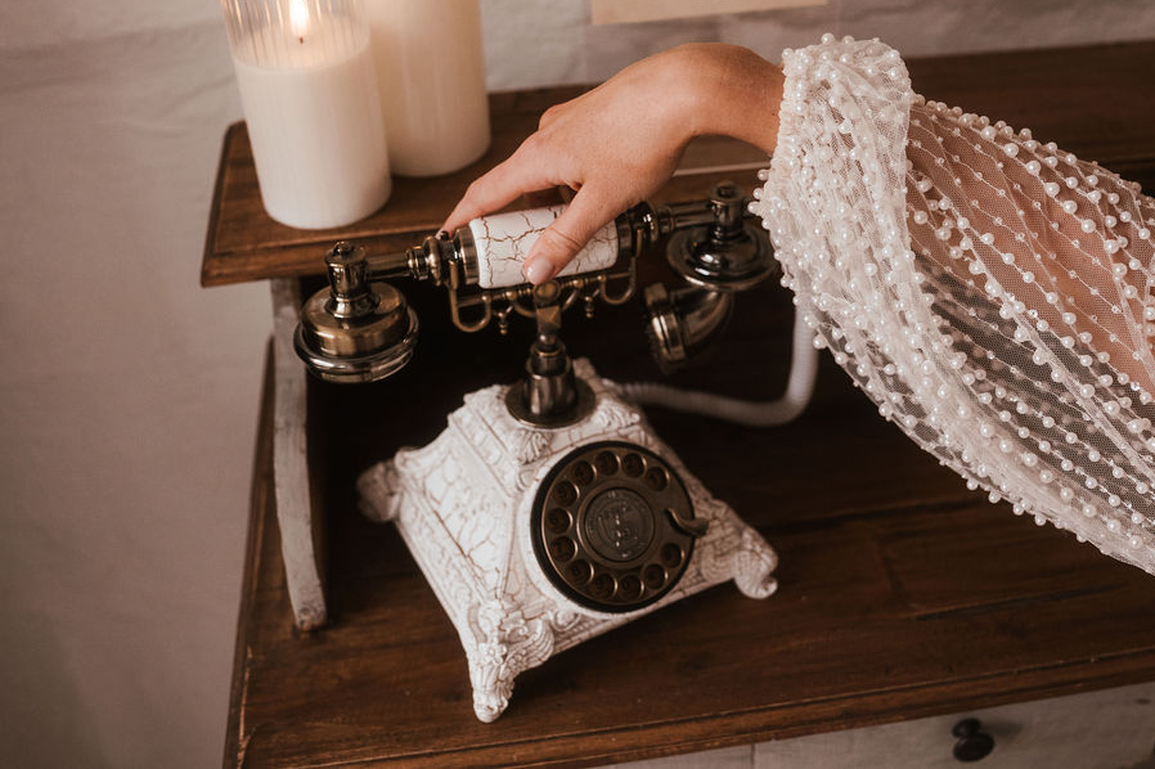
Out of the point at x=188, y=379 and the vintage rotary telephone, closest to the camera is the vintage rotary telephone.
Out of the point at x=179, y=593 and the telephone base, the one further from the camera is the point at x=179, y=593.
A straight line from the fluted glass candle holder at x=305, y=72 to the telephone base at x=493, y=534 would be 25.1 centimetres long.
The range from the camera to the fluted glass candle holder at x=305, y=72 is 74.8 centimetres.
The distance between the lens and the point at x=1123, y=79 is 95.5 centimetres.
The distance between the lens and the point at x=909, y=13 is 99.0 centimetres.
